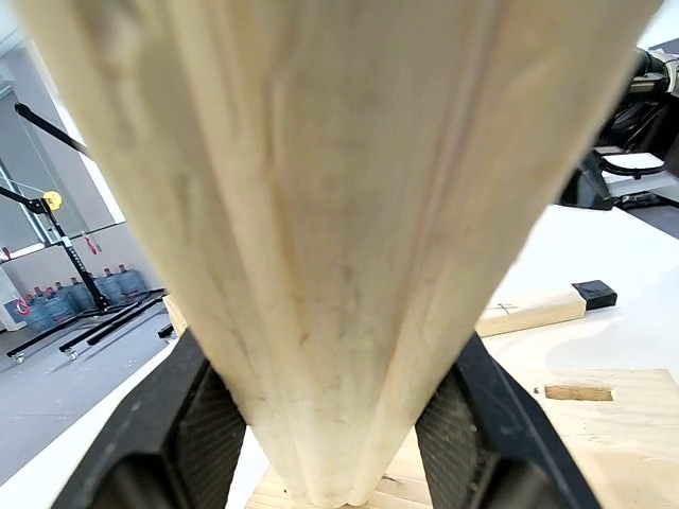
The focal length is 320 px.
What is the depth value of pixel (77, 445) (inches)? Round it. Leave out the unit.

13

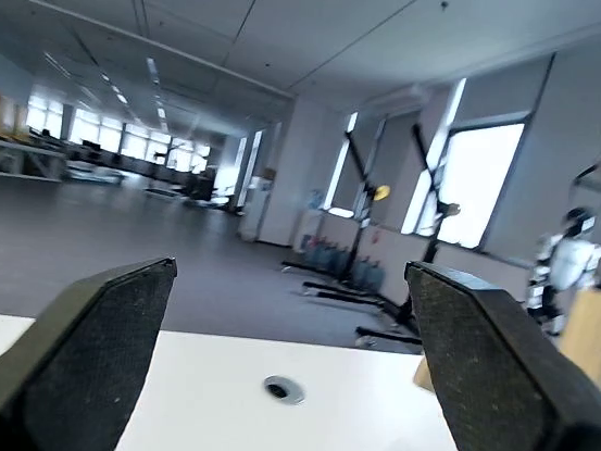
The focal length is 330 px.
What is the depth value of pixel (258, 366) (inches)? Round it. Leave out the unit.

18

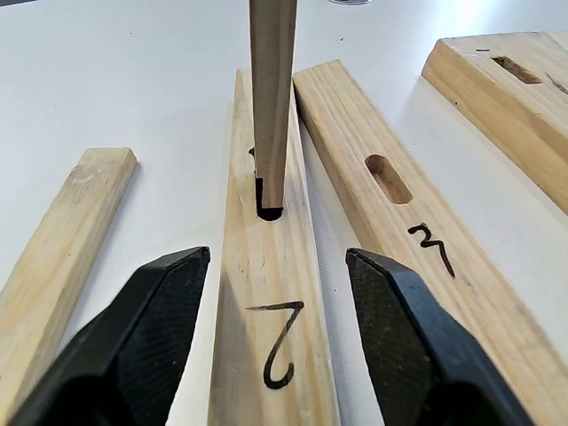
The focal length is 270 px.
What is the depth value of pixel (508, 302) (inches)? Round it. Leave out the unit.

4

